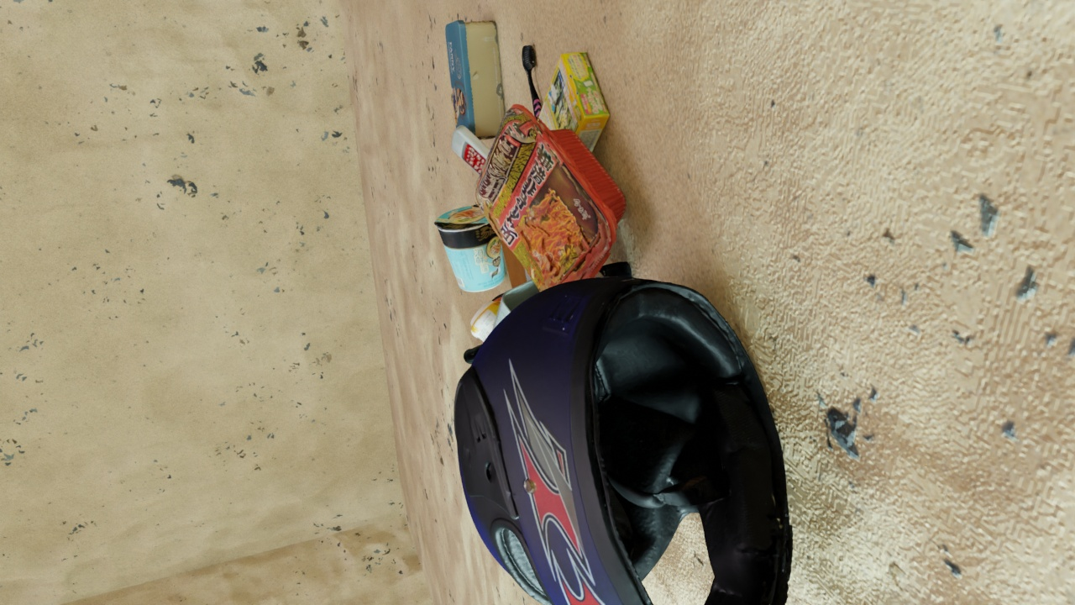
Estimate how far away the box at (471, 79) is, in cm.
114.5
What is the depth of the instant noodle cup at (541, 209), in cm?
83.0
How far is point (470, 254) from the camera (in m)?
1.205
